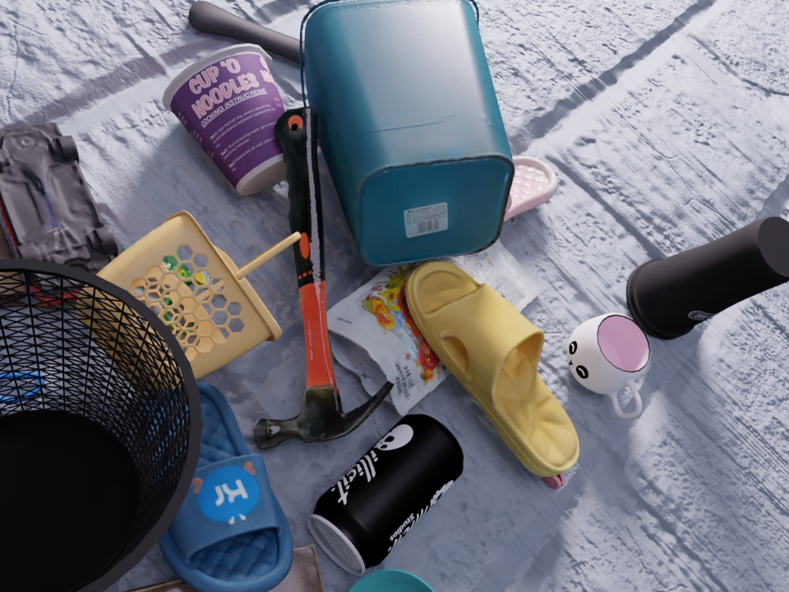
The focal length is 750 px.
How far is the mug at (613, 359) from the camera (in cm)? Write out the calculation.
Opposite edges: (617, 312), (617, 416)
Physical span ≈ 11.9 cm
Apparent span = 416 − 312 = 104 px
Depth = focal length × physical span ÷ apparent span = 750 × 11.9 ÷ 104 = 85.8 cm
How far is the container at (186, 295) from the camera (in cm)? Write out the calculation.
Opposite edges: (181, 348), (300, 234)
Physical span ≈ 14.3 cm
Apparent span = √((300 − 181)² + (348 − 234)²) = 165 px
Depth = focal length × physical span ÷ apparent span = 750 × 14.3 ÷ 165 = 65.0 cm
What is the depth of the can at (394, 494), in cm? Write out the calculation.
Opposite edges: (325, 553), (449, 430)
Physical span ≈ 16.4 cm
Apparent span = √((449 − 325)² + (553 − 430)²) = 175 px
Depth = focal length × physical span ÷ apparent span = 750 × 16.4 ÷ 175 = 70.3 cm
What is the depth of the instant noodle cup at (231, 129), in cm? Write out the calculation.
Opposite edges: (189, 65), (285, 179)
Physical span ≈ 16.0 cm
Apparent span = √((285 − 189)² + (179 − 65)²) = 149 px
Depth = focal length × physical span ÷ apparent span = 750 × 16.0 ÷ 149 = 80.5 cm
